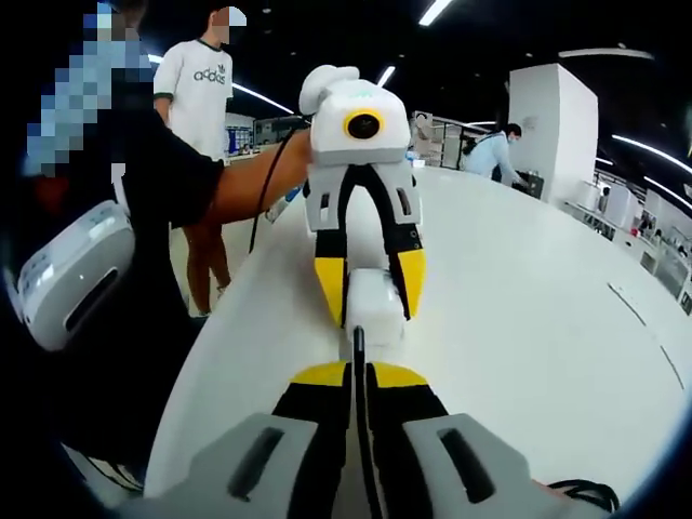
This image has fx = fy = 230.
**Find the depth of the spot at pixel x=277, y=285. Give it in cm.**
Its depth is about 21.3 centimeters.

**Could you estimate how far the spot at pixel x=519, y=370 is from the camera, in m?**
It's roughly 0.127 meters from the lens.

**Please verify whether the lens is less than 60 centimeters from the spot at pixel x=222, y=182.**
Yes

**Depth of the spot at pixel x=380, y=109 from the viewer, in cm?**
Roughly 11.8 centimeters.

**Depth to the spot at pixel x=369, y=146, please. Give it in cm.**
Close to 13.6 centimeters.

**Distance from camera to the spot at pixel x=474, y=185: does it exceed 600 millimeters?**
Yes

